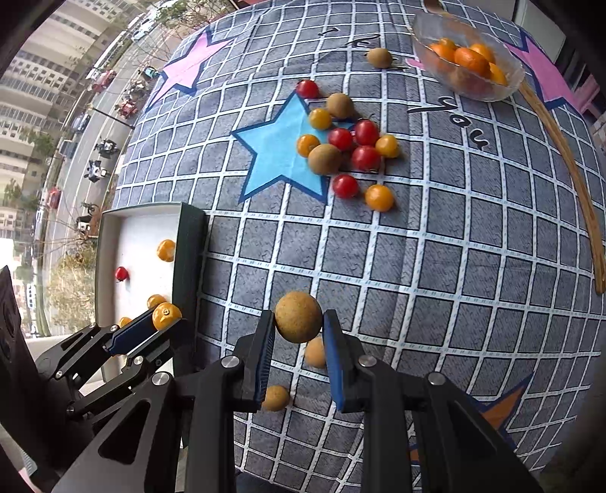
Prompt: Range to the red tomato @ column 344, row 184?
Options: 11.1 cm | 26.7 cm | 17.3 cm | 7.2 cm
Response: 17.3 cm

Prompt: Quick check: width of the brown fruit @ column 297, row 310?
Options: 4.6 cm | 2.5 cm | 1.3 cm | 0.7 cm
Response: 2.5 cm

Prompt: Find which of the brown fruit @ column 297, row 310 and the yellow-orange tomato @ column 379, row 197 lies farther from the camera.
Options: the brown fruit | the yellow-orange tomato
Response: the yellow-orange tomato

